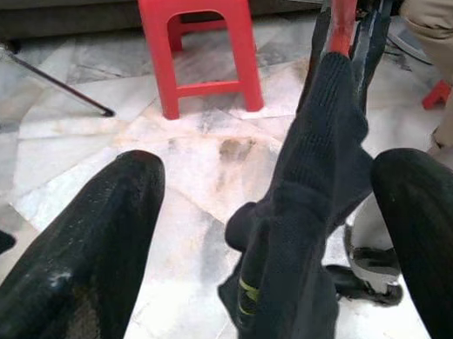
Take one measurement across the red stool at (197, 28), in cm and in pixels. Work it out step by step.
Real size ≈ 28.8 cm
Endpoints: (146, 36), (251, 21)
Apparent size = sqrt((251 - 146)^2 + (36 - 21)^2) = 106 px
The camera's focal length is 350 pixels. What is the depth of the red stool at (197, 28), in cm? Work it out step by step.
Distance = focal length * real size / apparent size = 350 * 28.8 / 106 = 95.1 cm
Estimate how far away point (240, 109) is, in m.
1.178
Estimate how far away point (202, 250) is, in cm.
92.2
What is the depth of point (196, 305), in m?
0.850
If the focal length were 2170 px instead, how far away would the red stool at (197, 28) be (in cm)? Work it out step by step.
Distance = focal length * real size / apparent size = 2170 * 28.8 / 106 = 589.6 cm
